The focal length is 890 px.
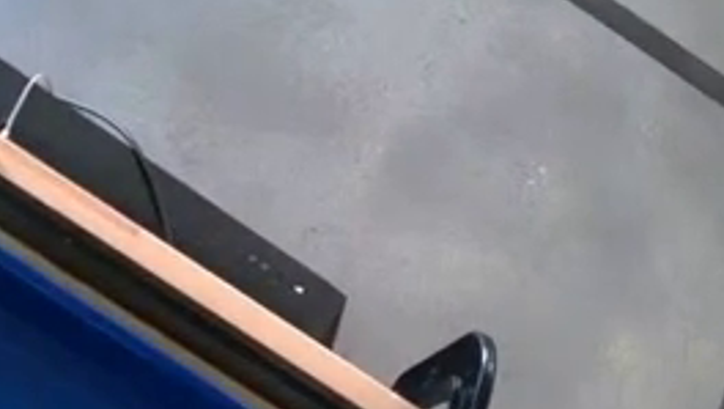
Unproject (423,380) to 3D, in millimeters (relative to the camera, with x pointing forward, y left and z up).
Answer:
(530, -37, -106)

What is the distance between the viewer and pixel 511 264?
5.216ft

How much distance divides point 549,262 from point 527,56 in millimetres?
430

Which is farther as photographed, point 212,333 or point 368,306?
point 368,306

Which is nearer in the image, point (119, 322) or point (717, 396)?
point (119, 322)

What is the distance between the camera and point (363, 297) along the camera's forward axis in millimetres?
1468

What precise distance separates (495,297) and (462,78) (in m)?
0.43

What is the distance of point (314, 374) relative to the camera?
1.540 feet

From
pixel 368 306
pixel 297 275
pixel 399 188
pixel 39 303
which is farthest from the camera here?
pixel 399 188

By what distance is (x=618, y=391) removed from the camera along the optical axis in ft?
5.09

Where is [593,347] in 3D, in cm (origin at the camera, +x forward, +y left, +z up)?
(157.4, -40.4, -25.2)

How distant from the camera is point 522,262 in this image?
159.9cm

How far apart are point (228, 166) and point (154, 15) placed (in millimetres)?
308

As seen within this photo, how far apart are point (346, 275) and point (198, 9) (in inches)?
21.48

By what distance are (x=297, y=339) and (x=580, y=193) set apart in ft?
4.26

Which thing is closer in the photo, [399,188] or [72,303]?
[72,303]

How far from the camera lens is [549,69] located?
180.3 cm

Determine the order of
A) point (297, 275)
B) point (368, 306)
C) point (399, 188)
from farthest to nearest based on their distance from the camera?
1. point (399, 188)
2. point (368, 306)
3. point (297, 275)

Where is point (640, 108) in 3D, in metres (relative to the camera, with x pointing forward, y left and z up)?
(1.837, -0.548, 0.184)

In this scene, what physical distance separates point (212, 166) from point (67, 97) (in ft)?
0.85

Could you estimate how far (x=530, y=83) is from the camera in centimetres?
177.4

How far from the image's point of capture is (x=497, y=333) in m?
1.52

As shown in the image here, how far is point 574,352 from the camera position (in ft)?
5.11
